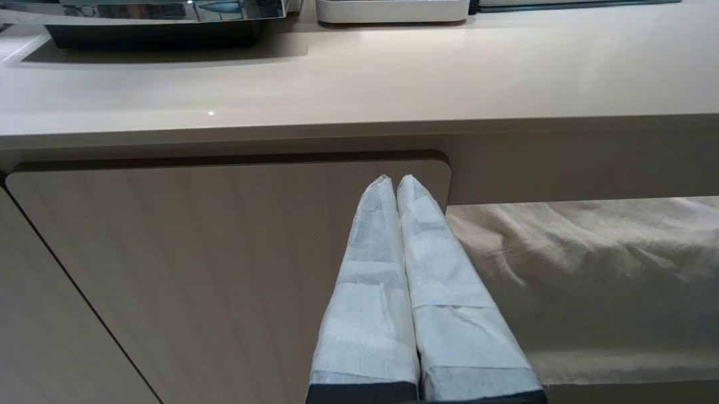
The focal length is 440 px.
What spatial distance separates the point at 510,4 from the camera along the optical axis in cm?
58.2

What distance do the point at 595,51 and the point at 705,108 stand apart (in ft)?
0.451

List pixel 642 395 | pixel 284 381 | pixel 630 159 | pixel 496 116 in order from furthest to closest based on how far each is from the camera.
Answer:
pixel 642 395 > pixel 284 381 > pixel 630 159 > pixel 496 116

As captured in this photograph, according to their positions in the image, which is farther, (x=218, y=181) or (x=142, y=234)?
(x=142, y=234)

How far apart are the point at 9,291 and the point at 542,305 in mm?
760

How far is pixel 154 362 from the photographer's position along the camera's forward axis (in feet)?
1.976

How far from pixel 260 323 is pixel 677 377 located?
0.711 metres

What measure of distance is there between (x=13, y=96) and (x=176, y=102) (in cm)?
16.7

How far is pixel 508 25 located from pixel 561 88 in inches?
6.70

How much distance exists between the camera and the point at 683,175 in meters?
0.429

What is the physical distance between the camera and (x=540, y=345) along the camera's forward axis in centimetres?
74.1

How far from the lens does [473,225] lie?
723 mm

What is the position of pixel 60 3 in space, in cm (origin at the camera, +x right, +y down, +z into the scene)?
(-30.0, -20.0, 43.6)

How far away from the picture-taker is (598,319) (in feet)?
2.414

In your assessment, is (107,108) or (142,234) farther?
(142,234)

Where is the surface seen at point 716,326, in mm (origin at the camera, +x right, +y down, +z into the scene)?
(613, 215, 729)

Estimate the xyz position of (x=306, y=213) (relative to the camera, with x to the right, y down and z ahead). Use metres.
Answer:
(-0.051, 0.011, 0.422)

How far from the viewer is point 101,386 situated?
647 mm

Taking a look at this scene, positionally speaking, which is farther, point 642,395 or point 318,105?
point 642,395

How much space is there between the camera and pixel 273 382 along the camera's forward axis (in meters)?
0.662

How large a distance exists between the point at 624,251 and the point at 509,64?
43.4 centimetres

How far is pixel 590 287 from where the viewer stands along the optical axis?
0.717 metres

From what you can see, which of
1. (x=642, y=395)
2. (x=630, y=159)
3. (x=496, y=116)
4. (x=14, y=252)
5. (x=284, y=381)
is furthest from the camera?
(x=642, y=395)
